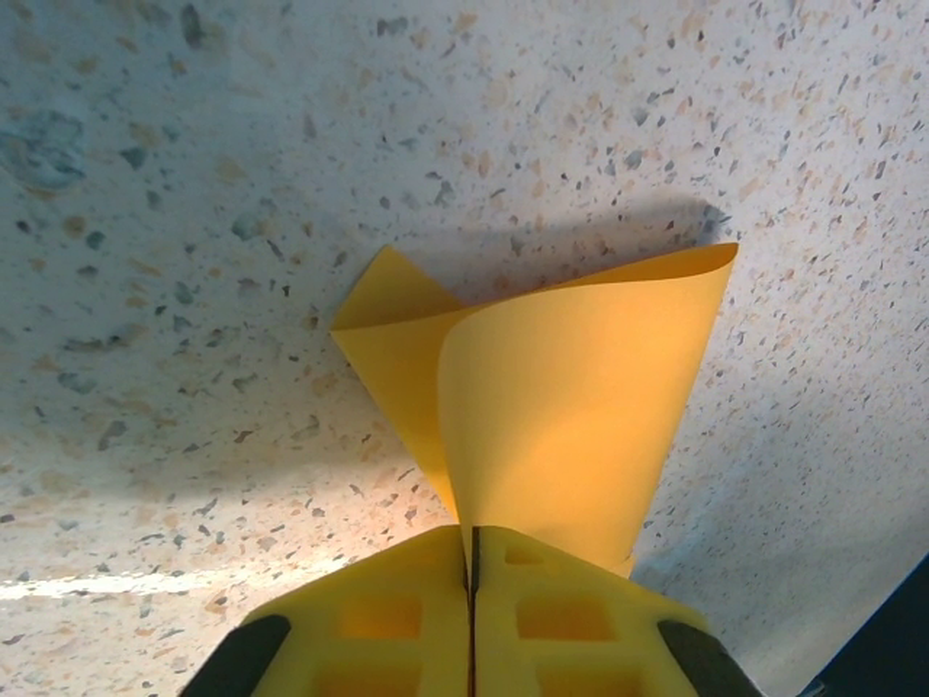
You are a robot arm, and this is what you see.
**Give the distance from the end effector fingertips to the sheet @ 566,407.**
The gap is 35 mm.

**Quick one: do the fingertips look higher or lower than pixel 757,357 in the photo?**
In the photo, the fingertips appear lower than pixel 757,357.

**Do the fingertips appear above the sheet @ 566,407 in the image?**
No.

